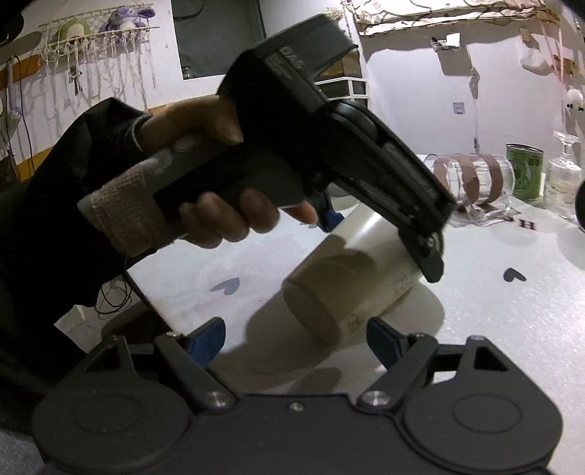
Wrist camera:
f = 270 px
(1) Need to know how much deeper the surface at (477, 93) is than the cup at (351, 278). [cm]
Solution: around 65.2 cm
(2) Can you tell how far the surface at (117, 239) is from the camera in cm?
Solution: around 11.3 cm
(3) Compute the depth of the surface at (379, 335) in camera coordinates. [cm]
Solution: around 11.1 cm
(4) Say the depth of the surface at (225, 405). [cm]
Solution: around 5.3 cm
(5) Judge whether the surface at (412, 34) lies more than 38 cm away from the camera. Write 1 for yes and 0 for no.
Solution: 1
